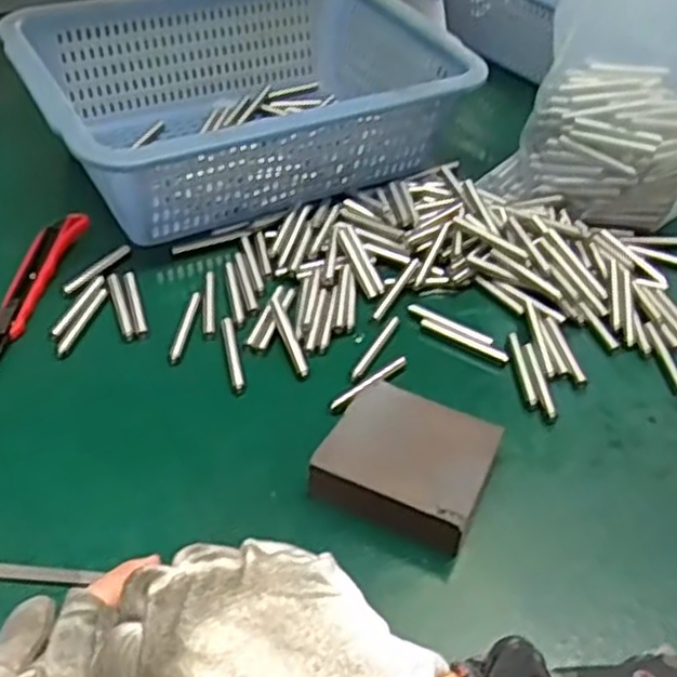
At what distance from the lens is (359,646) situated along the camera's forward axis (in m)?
0.253

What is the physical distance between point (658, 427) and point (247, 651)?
316 mm

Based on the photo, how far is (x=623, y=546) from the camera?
0.412 m

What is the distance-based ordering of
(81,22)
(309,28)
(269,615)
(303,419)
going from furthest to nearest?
(309,28) > (81,22) > (303,419) > (269,615)

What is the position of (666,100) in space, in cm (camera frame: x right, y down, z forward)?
(23.8, -17.3, 59.0)

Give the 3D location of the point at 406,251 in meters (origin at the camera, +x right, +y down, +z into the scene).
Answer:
(0.046, -0.059, 0.557)

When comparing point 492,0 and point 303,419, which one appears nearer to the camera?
point 303,419

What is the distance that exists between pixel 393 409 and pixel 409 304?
0.396 ft

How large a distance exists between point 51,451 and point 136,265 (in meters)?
0.164

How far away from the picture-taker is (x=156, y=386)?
0.470 meters

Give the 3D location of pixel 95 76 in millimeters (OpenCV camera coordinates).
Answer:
(-196, -212, 657)

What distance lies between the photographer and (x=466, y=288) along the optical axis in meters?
0.553

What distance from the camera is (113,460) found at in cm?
43.0

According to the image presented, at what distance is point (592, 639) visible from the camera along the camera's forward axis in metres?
0.373

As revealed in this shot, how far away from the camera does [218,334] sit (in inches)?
19.71

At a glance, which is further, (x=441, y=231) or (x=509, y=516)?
(x=441, y=231)

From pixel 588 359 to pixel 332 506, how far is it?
0.198 meters

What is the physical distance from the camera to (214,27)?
2.300ft

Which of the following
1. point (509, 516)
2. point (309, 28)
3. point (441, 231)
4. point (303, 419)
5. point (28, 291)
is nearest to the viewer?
point (509, 516)

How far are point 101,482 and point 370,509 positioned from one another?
0.452 feet

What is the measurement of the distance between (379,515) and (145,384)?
0.157 meters

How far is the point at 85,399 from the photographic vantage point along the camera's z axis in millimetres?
459

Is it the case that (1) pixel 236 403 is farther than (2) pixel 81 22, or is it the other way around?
(2) pixel 81 22
